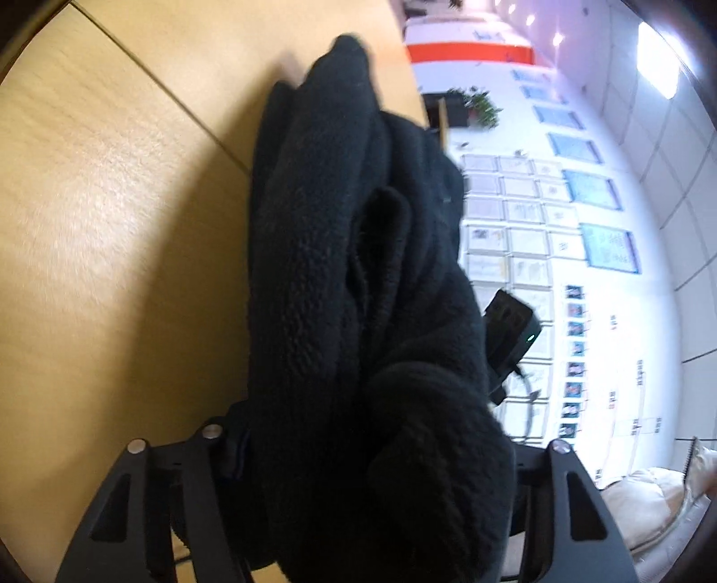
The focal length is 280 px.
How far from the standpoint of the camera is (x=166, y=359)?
79 millimetres

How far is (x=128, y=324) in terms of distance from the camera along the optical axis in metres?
0.065

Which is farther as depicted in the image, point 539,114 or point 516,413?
point 539,114

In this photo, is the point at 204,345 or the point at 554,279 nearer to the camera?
the point at 204,345

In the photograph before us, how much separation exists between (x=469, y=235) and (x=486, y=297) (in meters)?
0.484

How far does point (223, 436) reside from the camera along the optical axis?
71 millimetres

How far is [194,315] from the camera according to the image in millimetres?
90

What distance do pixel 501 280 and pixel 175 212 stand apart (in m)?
1.908

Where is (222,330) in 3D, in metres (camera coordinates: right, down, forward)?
(-0.052, 0.010, 0.104)

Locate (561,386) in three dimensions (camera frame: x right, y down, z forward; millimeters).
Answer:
(1346, 506, 1301)

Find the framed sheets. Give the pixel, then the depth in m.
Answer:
(529, 242), 1.637 m

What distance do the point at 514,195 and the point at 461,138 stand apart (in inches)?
32.67

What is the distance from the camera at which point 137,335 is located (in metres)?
0.068

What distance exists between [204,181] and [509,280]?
6.273ft

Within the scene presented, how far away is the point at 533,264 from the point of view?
62.51 inches

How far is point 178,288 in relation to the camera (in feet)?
0.273

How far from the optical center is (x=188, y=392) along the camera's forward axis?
0.088 meters

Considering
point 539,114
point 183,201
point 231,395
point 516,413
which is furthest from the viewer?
point 539,114
